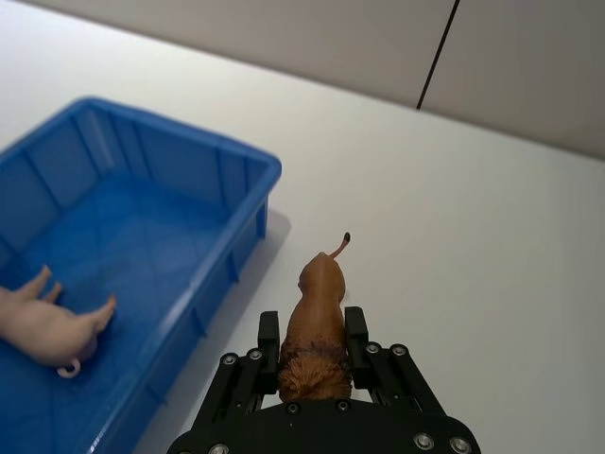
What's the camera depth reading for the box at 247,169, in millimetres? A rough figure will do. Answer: approx. 281 mm
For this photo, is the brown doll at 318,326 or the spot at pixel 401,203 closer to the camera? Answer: the brown doll at 318,326
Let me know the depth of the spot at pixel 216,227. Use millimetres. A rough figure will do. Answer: approx. 316 mm
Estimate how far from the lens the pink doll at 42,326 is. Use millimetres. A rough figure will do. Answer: approx. 219 mm
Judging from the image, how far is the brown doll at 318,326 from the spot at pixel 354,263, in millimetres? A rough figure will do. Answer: approx. 158 mm
